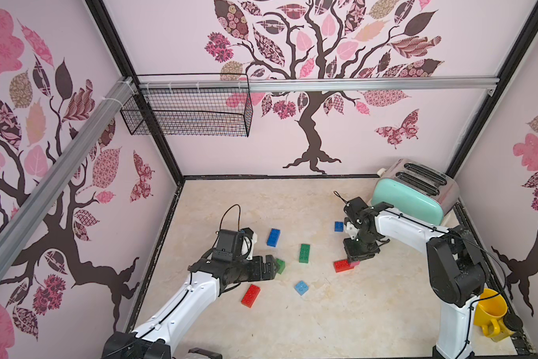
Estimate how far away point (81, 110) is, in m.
0.728
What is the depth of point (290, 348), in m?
0.810
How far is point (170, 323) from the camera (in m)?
0.463
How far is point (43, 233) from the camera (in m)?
0.626
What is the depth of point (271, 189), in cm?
120.6
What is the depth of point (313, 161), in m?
1.231
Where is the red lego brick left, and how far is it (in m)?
(249, 298), 0.883 m
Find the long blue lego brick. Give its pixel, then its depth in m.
(273, 240), 1.014 m
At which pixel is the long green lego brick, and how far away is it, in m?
(304, 248), 1.000 m
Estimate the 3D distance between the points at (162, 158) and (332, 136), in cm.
68.7
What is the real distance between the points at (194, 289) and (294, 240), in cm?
52.9
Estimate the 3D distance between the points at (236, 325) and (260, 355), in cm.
11.3
